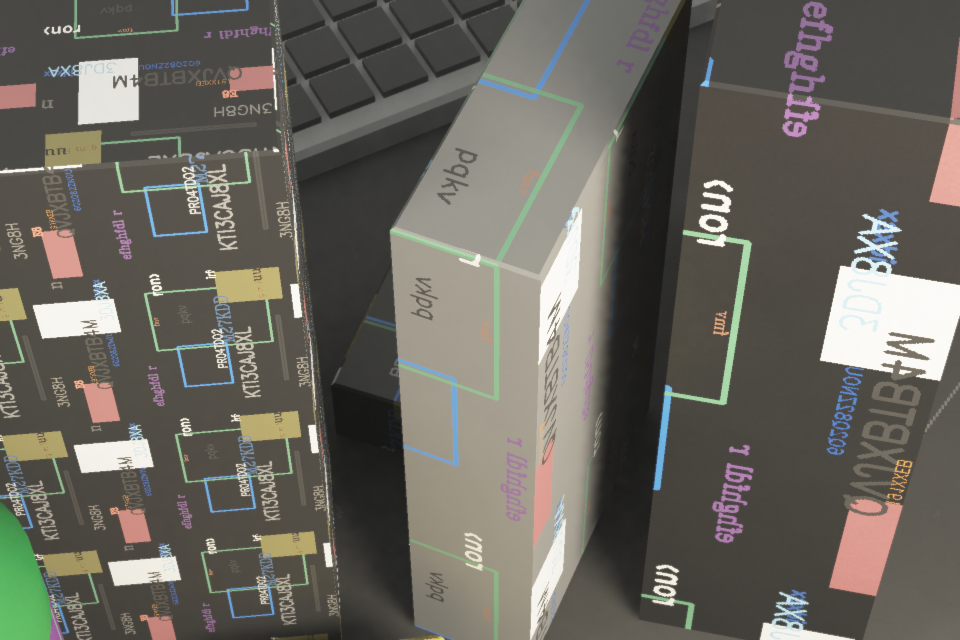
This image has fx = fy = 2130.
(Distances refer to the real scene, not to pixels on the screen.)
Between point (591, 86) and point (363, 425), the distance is 17.7 cm.
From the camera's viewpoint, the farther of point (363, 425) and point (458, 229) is point (363, 425).
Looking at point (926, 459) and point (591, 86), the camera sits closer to point (591, 86).
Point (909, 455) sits 49.7 cm from the camera.
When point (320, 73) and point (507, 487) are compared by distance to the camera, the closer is point (507, 487).
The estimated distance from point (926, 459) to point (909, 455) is 12.6 cm.
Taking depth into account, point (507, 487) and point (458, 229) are 8.7 cm apart.
